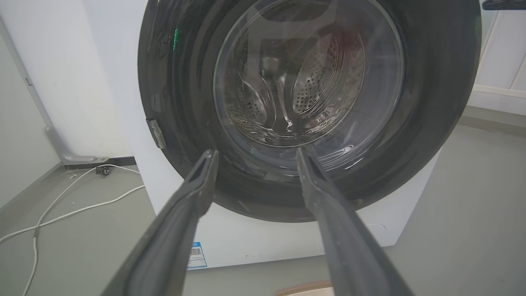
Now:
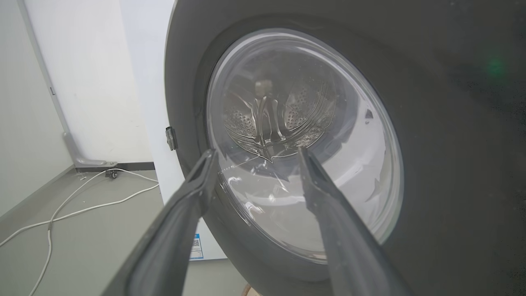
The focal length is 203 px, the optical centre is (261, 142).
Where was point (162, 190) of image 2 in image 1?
[151, 194]
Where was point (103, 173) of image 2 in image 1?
[94, 170]
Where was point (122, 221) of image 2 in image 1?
[115, 223]
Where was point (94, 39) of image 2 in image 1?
[68, 17]
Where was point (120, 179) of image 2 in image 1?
[112, 175]
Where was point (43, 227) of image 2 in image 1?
[29, 234]
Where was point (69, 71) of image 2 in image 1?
[44, 57]
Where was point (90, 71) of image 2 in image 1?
[67, 55]
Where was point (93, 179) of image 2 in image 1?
[83, 177]
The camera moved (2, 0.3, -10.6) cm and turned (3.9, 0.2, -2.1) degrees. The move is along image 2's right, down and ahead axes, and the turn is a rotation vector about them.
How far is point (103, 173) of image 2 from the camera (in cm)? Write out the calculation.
Match in image 1: (94, 170)
Lens distortion: small
Without the rotation = (94, 170) rotated by (-3.9, -0.2, 2.1) degrees = (90, 178)
Parallax in x = 90 − 103 = -13 px
Pixels from centre = 90 − 261 = -171 px
Depth = (focal length × move right − pixels from centre × move ahead) / parallax = (203 × 2 − (-171) × (-10.6)) / (-13) = (406 − 1812.6) / (-13) = -1406.6 / (-13) = 108.2 cm
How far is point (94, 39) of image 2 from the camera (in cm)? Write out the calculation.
Match in image 1: (68, 17)
Lens distortion: too large to triangulate
Depth ≈ 83.4 cm
